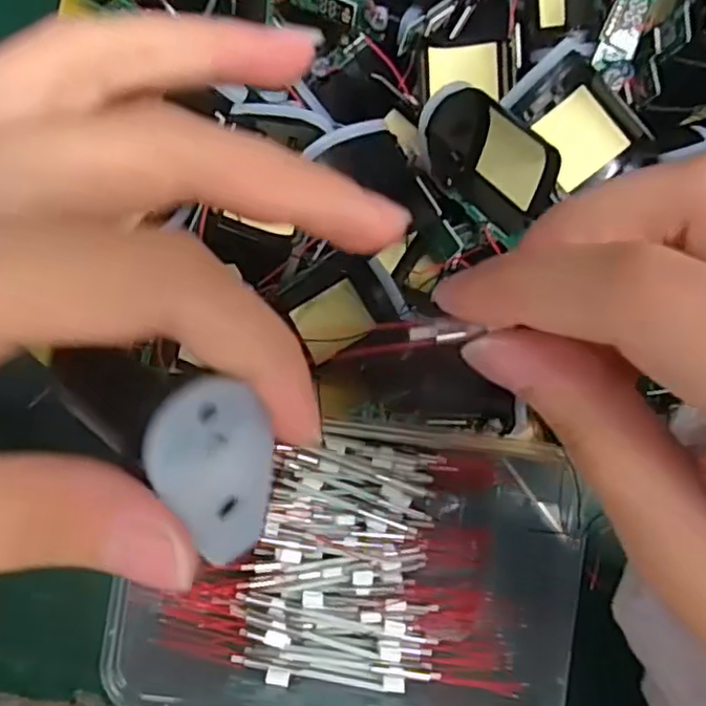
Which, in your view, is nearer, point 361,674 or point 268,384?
point 268,384

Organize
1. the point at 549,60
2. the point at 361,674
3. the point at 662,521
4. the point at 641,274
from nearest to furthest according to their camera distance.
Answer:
the point at 641,274 < the point at 662,521 < the point at 549,60 < the point at 361,674

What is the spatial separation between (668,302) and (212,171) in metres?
0.073

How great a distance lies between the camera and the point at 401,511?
289 millimetres

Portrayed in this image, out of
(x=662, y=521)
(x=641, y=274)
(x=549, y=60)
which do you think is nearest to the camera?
(x=641, y=274)

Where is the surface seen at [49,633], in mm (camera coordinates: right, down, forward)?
(-129, 119, 292)

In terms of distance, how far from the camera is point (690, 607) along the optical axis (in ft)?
0.408

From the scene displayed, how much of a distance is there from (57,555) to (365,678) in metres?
0.196

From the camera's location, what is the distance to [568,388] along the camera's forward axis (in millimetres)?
129

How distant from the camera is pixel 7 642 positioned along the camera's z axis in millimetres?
288

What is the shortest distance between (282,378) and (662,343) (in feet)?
0.189

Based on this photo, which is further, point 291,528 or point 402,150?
point 291,528

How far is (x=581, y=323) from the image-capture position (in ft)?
0.345

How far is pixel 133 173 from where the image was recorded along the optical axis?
10.4cm

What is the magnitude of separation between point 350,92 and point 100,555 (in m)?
0.210

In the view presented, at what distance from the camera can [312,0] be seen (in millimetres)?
254

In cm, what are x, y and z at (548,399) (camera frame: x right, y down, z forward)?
(3.7, 0.9, 13.0)

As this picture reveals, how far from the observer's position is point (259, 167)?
116 millimetres

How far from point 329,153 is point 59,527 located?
0.147 m

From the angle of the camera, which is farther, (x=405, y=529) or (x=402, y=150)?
(x=405, y=529)

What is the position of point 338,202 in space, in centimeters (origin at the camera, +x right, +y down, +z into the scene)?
(-0.3, -2.7, 12.2)

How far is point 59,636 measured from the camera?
29.2cm

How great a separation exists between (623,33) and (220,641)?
0.266 meters
